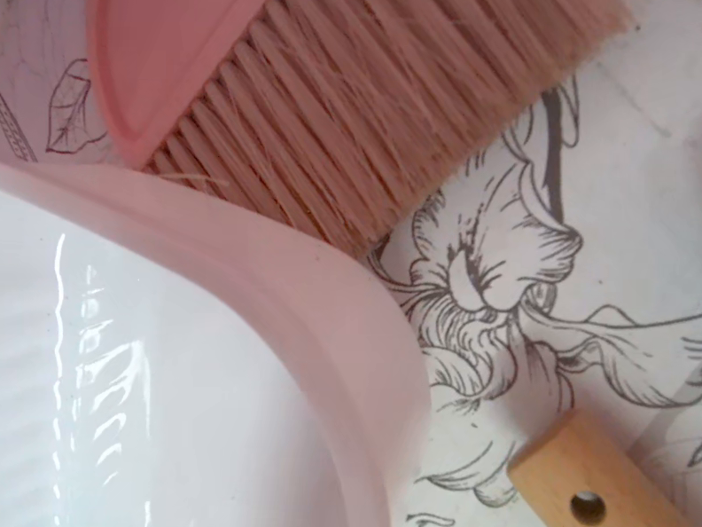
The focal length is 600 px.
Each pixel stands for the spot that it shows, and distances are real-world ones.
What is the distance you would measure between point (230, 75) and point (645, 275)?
11.4 centimetres

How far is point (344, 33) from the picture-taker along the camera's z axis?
154 mm

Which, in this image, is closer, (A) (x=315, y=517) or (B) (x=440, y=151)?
(B) (x=440, y=151)

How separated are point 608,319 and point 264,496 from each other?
11.9 centimetres

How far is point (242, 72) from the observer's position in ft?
0.552

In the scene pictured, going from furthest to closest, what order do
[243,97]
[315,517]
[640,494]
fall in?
[315,517]
[243,97]
[640,494]

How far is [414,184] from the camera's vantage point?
150 mm

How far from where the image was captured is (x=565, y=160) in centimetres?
14.3

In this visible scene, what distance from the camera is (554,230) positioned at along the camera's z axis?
0.479 ft

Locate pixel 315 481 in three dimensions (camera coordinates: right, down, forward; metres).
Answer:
(-0.012, 0.065, 0.186)

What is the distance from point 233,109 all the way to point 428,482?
0.112 metres

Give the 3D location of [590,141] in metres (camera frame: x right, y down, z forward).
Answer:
(0.052, -0.024, 0.140)

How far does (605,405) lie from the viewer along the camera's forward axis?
0.483 ft

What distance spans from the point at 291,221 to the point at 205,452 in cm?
9.0

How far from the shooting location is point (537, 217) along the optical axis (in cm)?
14.7

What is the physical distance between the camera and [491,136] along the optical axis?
144 millimetres

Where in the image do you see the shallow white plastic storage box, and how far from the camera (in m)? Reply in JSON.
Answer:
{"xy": [27, 439], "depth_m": 0.219}
